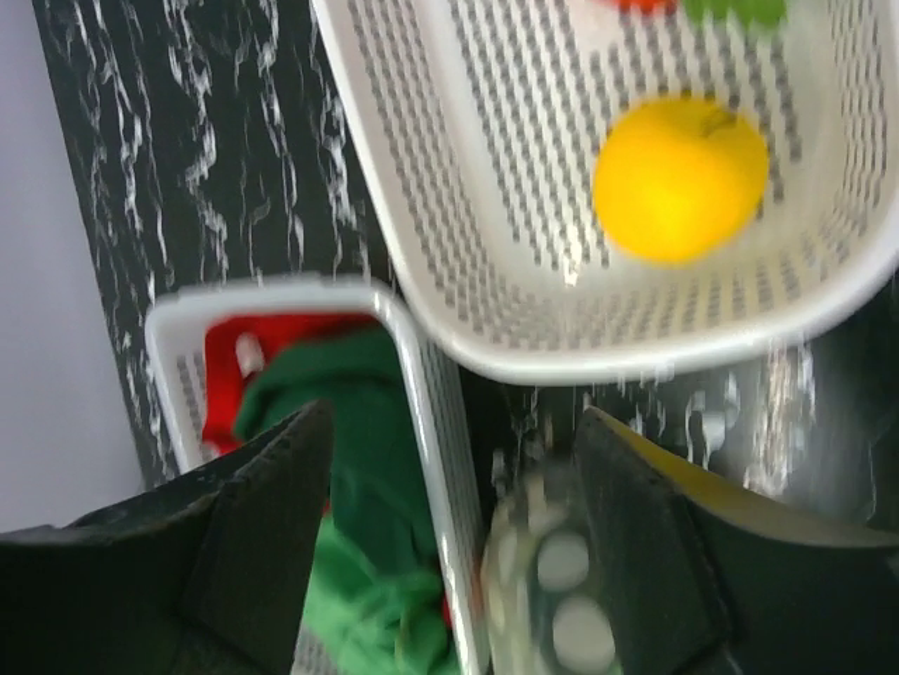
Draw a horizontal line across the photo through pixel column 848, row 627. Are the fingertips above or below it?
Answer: The fingertips appear above pixel column 848, row 627 in the photo.
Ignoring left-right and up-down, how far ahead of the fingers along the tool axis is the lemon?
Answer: I'd say 126 mm.
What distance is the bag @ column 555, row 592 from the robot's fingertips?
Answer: 175 mm.
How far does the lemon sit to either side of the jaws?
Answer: Roughly 101 mm to the right.
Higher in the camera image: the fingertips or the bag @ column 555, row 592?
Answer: The fingertips are higher in the camera image.
